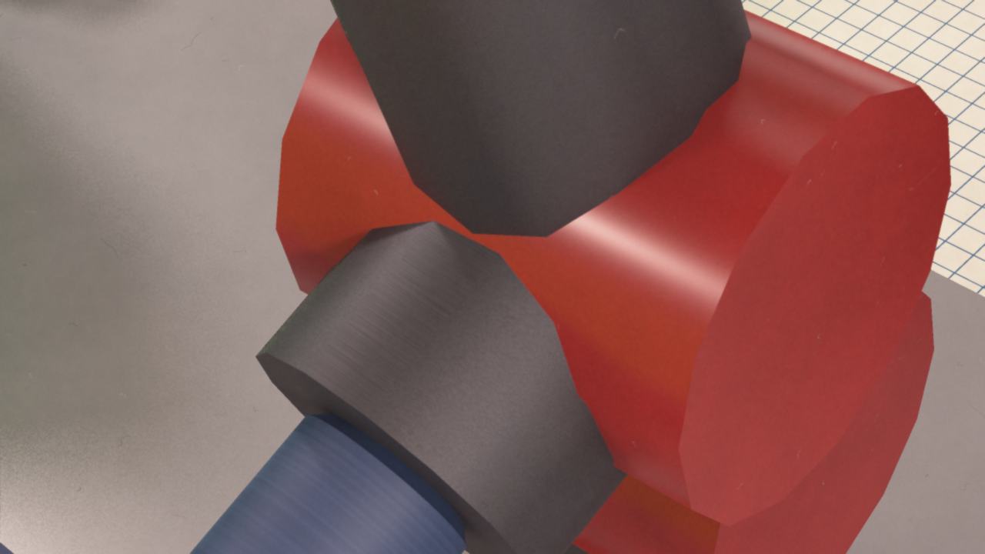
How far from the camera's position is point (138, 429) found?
0.803 metres

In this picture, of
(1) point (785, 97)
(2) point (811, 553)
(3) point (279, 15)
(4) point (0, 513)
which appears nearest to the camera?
(1) point (785, 97)

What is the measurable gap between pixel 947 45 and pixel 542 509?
1.938 meters

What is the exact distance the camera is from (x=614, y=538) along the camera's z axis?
568 mm

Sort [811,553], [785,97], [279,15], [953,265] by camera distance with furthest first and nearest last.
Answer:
[953,265] → [279,15] → [811,553] → [785,97]

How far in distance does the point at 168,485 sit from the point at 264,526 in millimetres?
322

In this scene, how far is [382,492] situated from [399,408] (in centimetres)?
2.0

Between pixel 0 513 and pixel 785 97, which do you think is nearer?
pixel 785 97

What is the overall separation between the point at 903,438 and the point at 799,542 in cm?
4.6

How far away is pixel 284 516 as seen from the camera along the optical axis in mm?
468

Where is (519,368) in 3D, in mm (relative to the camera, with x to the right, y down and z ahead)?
(5, 17, 459)

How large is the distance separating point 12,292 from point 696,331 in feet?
1.503

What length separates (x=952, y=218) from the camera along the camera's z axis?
2.163 m

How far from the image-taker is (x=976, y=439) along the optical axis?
2.573 feet

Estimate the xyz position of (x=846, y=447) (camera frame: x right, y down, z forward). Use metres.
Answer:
(0.083, 0.040, 0.584)

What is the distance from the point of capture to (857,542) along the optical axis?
755 millimetres

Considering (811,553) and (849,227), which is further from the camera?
(811,553)

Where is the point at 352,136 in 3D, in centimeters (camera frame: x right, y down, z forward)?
(-2.7, -2.7, 48.2)

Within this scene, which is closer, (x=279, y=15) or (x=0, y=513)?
(x=0, y=513)

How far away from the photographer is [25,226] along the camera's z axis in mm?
878

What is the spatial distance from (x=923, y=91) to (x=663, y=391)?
0.261 ft

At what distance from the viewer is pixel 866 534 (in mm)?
757

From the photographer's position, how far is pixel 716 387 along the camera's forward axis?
1.492 feet
